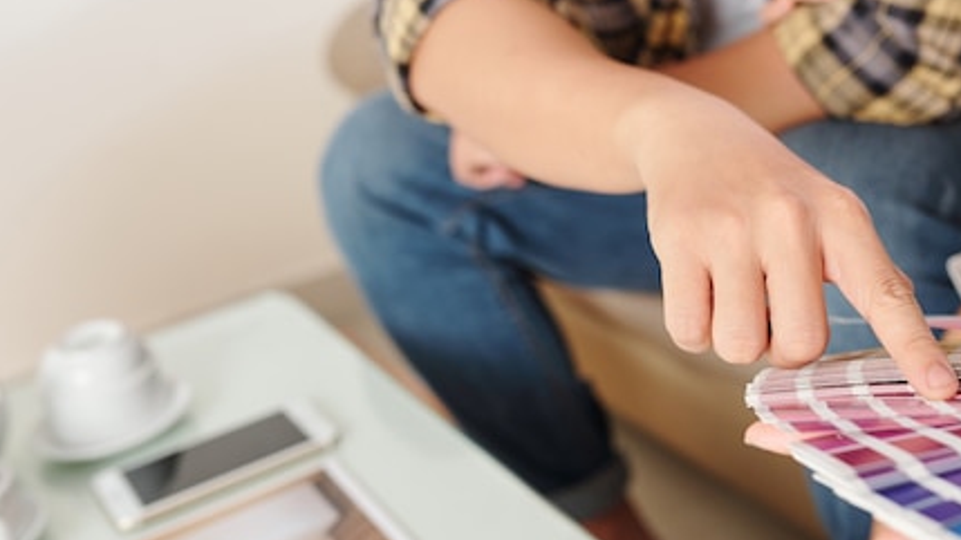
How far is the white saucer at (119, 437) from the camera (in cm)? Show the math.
Edges: (38, 452), (191, 403)
Physical size across the line of sight ≈ 12.3 cm
Apparent size = sqrt((191 - 38)^2 + (452 - 403)^2) = 161 px
Focal length ≈ 1340 px
Depth = focal length * physical size / apparent size = 1340 * 12.3 / 161 = 102.4 cm
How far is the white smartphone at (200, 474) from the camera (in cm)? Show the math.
Edges: (102, 506), (323, 414)
Physical size across the line of sight ≈ 17.6 cm
Apparent size = sqrt((323 - 102)^2 + (506 - 414)^2) = 239 px
Depth = focal length * physical size / apparent size = 1340 * 17.6 / 239 = 98.7 cm
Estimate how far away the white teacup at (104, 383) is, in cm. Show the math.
Edges: (39, 383), (170, 383)
Physical size across the line of sight ≈ 10.0 cm
Apparent size = 170 - 39 = 131 px
Depth = focal length * physical size / apparent size = 1340 * 10.0 / 131 = 102.3 cm
